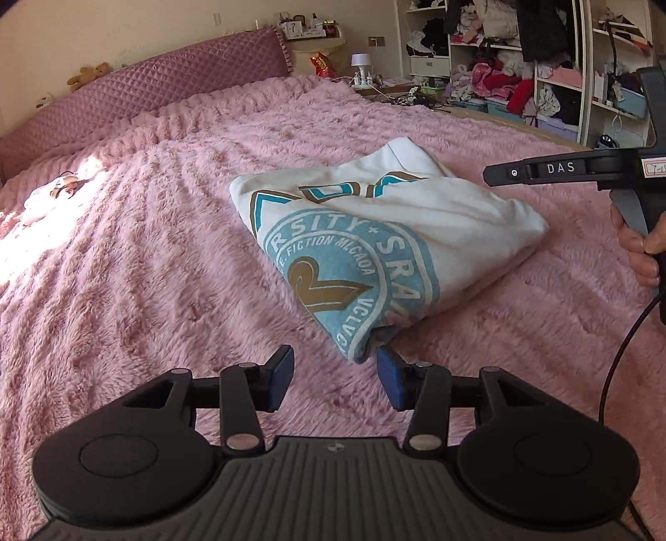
Between point x=542, y=242 and point x=516, y=397, the one that lies farther from the camera is point x=542, y=242.
The z-distance from the camera to point x=527, y=303 is 23.1 cm.
The camera sees point x=465, y=165 at a depth of 46.3 cm.
